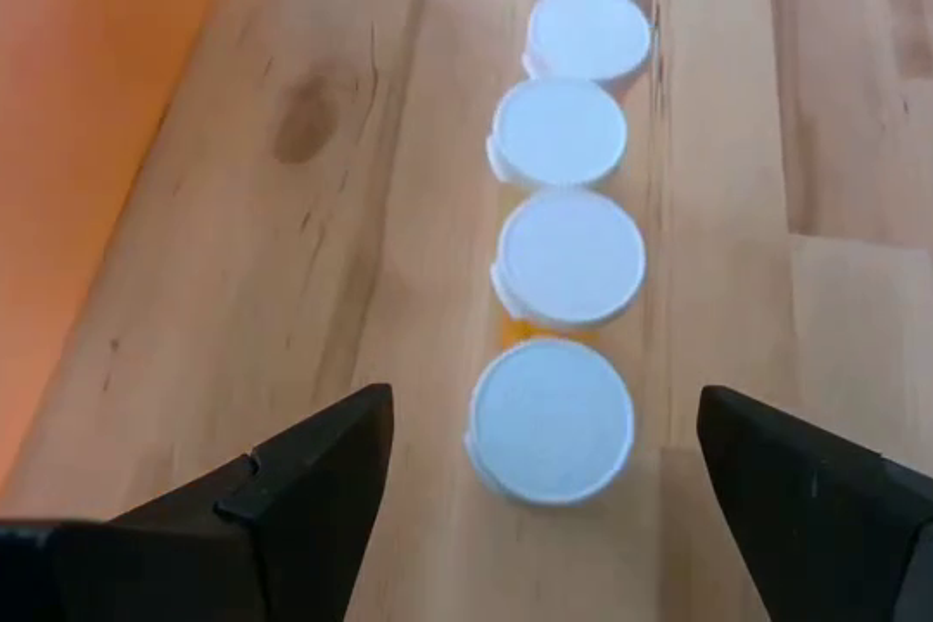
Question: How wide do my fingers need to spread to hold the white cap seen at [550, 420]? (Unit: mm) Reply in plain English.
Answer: Measured across, the white cap seen at [550, 420] comes to 26 mm.

